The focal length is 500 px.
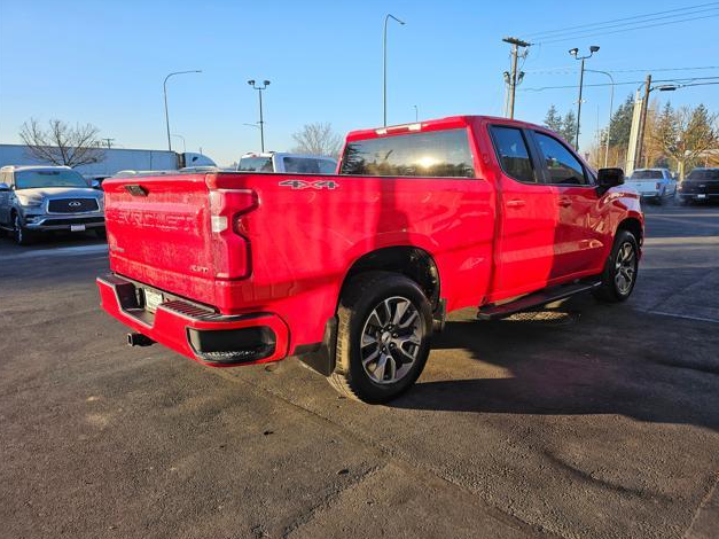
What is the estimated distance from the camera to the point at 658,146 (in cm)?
5143

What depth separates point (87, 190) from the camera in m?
12.8

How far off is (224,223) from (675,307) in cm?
568

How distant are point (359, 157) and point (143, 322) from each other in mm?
2843

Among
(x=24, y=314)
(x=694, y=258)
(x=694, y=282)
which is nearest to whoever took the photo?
(x=24, y=314)

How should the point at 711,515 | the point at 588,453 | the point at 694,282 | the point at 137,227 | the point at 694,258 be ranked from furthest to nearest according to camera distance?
the point at 694,258 > the point at 694,282 > the point at 137,227 > the point at 588,453 > the point at 711,515

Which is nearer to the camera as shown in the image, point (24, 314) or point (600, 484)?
point (600, 484)

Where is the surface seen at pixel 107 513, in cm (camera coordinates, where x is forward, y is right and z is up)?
(239, -119, -115)

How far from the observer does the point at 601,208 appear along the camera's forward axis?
5.51 metres

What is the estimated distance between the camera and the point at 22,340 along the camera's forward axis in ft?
16.7

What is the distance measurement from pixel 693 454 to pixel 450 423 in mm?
1354

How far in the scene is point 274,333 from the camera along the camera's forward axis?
2.85 m

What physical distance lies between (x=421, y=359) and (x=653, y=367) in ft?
6.62

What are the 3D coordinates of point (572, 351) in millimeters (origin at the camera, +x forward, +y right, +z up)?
(4515, 1909, -734)

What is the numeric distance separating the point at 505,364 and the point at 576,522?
200cm

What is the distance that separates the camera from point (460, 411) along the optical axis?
11.1ft

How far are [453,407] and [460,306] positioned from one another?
93 cm

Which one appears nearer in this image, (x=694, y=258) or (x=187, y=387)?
(x=187, y=387)

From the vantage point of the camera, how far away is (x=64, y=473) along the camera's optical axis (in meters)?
2.74

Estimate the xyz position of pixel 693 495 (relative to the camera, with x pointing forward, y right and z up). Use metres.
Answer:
(2.46, 1.63, -1.11)

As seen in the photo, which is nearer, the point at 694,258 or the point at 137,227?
the point at 137,227

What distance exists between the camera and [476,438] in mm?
3020

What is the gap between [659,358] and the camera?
171 inches
